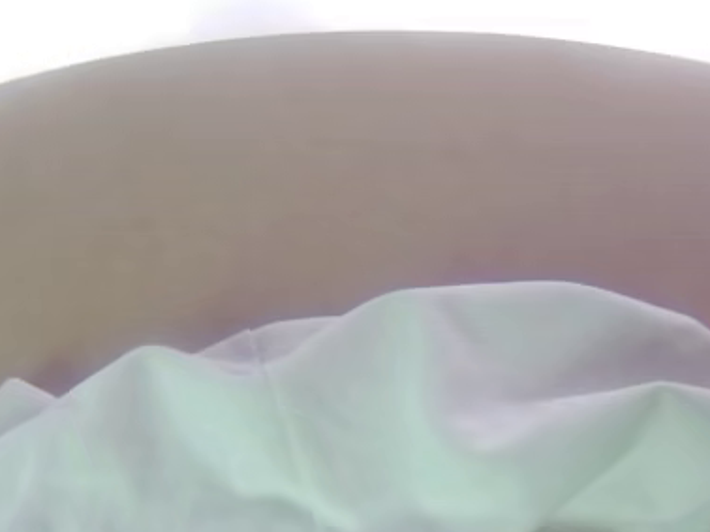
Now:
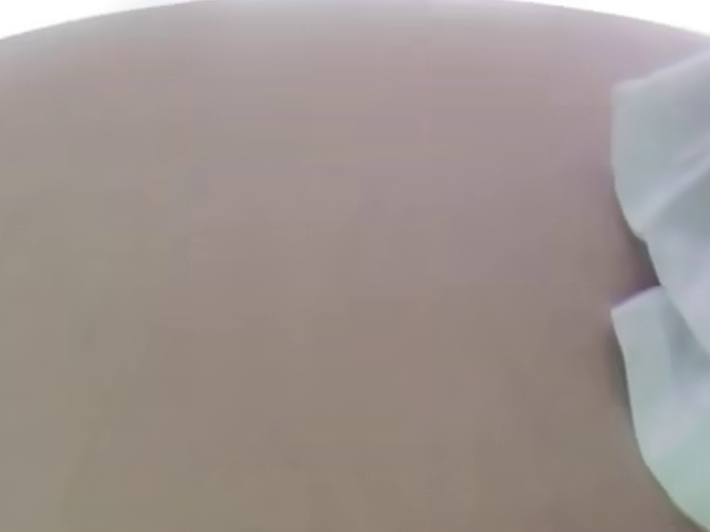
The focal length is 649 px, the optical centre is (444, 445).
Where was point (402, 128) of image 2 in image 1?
[507, 177]
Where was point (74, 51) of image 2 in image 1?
[169, 78]
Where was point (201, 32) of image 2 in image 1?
[300, 66]
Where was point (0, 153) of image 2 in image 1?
[96, 179]
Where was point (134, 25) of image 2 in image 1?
[230, 54]
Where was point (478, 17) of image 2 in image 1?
[576, 61]
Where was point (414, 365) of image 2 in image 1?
hidden
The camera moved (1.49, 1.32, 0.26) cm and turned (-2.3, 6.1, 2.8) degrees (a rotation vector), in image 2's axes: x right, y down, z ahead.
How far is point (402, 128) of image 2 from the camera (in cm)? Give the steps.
Same point in image 1: (507, 177)
Lens distortion: too large to triangulate
Estimated depth: about 32.9 cm
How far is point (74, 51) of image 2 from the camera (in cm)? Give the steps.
Same point in image 1: (169, 78)
Lens distortion: too large to triangulate
Estimated depth: about 32.1 cm
